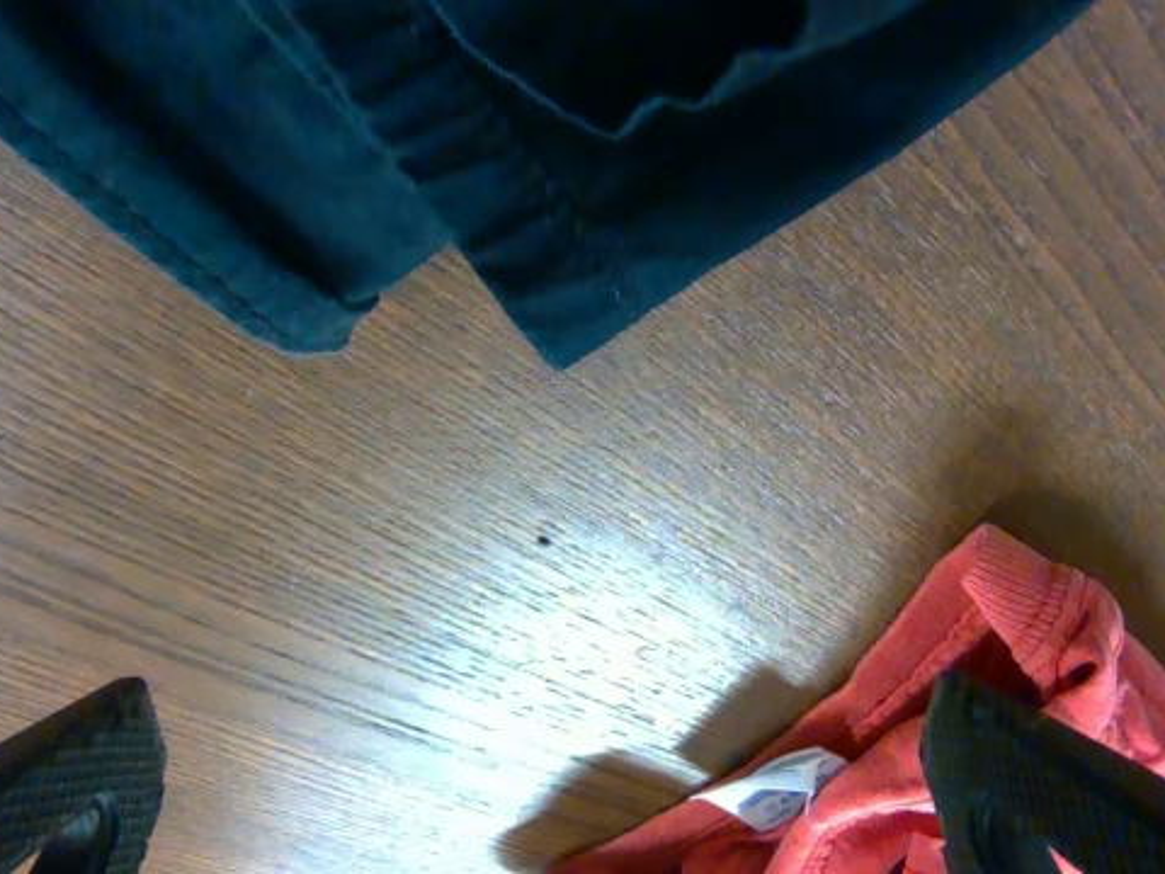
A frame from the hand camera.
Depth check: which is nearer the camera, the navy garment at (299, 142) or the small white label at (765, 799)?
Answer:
It looks like the navy garment is nearer.
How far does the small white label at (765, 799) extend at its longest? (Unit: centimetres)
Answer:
It's 3.3 cm long.
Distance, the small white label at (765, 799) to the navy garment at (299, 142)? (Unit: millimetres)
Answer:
approx 191 mm
